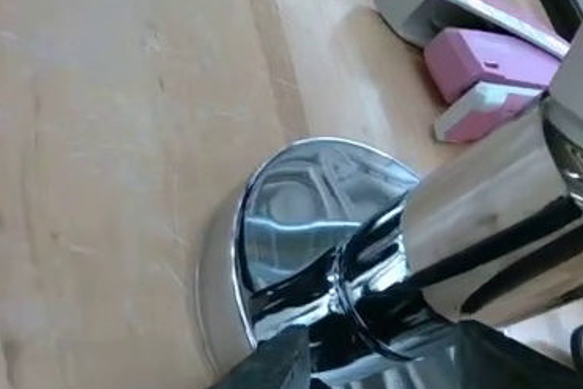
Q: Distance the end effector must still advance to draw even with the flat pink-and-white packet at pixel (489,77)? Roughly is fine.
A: 5 in from the fingertips.
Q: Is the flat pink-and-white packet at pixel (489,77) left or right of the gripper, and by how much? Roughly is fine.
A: Probably 2 in right.
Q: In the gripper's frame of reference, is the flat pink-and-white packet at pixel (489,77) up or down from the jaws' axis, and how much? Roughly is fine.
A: The gripper should go 2 in up.
